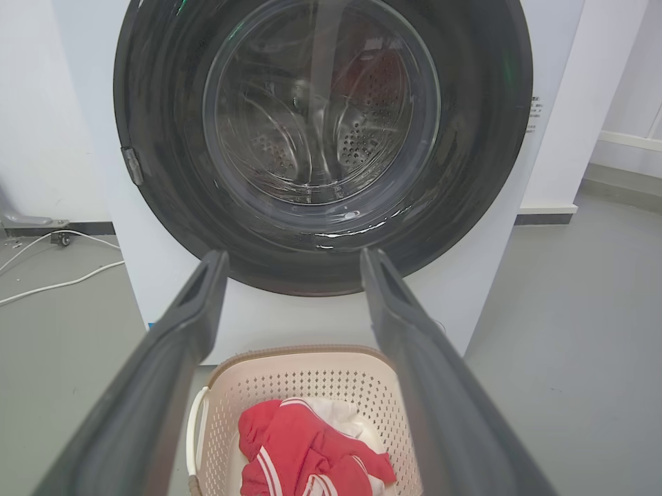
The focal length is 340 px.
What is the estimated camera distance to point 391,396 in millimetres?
535

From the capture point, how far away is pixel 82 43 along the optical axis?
344mm

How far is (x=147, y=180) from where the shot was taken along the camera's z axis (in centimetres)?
40.8

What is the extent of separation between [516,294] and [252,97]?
83.6 centimetres

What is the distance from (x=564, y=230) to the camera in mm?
1232

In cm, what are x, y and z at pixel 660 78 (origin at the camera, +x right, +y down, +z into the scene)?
(132.1, -67.7, 136.0)

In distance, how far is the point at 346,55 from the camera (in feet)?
1.34

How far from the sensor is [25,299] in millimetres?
823

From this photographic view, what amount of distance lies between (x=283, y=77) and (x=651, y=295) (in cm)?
110.5

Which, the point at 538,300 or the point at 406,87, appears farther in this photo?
the point at 538,300

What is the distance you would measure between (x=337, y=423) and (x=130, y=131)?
1.721ft

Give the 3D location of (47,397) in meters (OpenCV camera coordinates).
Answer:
(-0.544, 0.290, 0.597)

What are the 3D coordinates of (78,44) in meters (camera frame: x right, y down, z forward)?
(-0.287, -0.233, 0.345)

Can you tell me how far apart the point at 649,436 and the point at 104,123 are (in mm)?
996

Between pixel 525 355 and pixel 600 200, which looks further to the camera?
pixel 600 200

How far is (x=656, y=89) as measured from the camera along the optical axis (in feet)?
4.54

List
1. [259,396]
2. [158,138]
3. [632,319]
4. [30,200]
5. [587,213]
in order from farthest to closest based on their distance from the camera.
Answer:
1. [587,213]
2. [30,200]
3. [632,319]
4. [259,396]
5. [158,138]

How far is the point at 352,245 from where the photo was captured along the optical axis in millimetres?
498

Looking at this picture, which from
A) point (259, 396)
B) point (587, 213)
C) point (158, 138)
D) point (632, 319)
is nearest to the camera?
point (158, 138)

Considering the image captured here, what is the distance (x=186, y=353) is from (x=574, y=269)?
1.21 meters

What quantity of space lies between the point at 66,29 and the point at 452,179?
49.6 centimetres

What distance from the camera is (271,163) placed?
1.593 ft

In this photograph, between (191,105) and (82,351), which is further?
(82,351)
